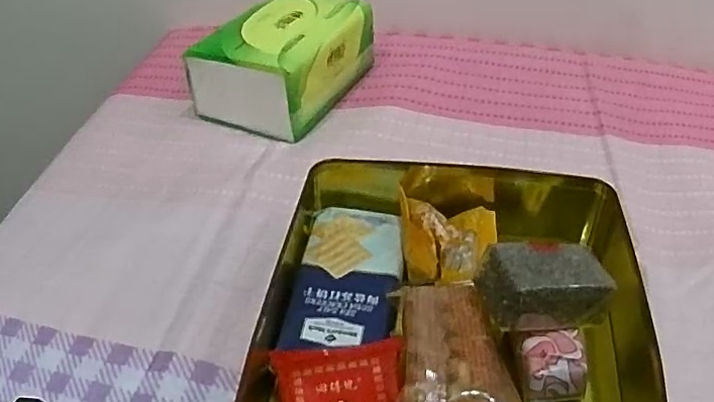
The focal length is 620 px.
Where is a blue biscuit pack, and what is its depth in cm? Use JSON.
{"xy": [343, 294], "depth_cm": 31.6}
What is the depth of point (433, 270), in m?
0.311
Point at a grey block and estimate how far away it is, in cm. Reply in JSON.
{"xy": [545, 286], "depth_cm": 25.5}
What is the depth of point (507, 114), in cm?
45.6
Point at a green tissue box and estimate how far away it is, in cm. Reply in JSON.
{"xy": [281, 62], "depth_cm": 41.7}
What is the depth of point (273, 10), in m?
0.478
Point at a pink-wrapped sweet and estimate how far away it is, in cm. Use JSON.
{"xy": [553, 365], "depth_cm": 26.0}
